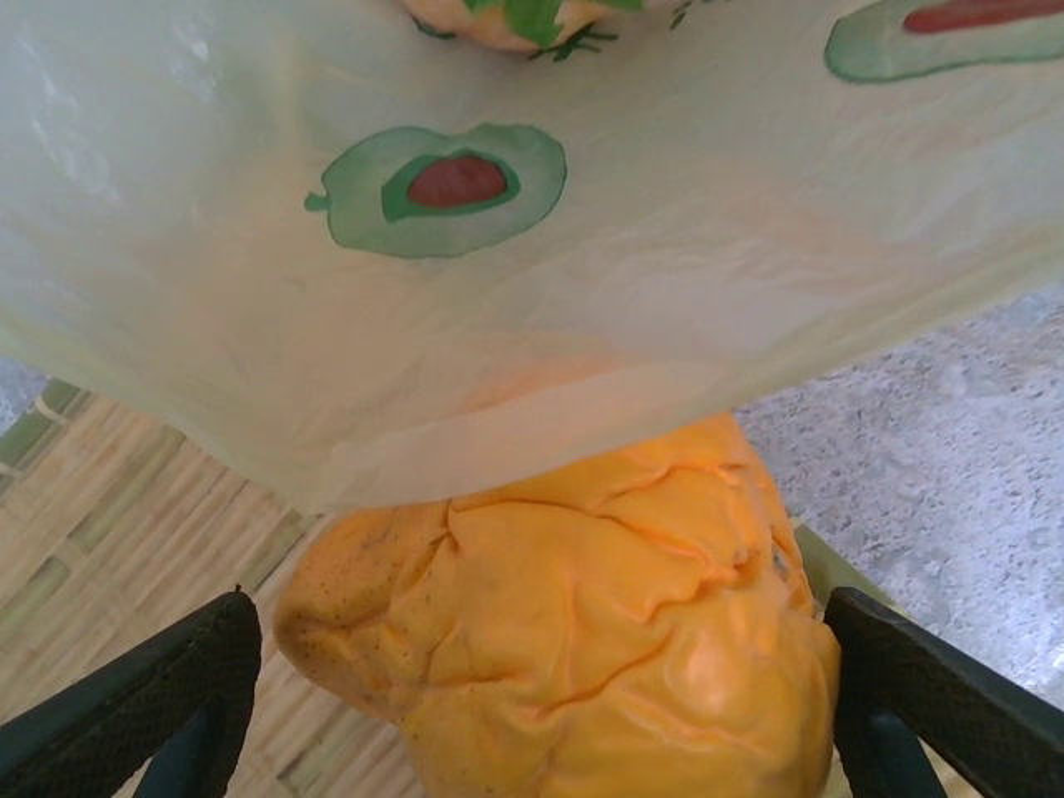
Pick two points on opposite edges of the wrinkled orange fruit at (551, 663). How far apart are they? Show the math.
Real size ≈ 5.7 cm
Edges: (371, 712), (809, 595)
Size in pixels = √((809 − 371)² + (712 − 595)²) = 453 px
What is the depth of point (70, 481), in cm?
14.0
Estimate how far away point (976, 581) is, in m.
0.12
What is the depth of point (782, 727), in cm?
6.3
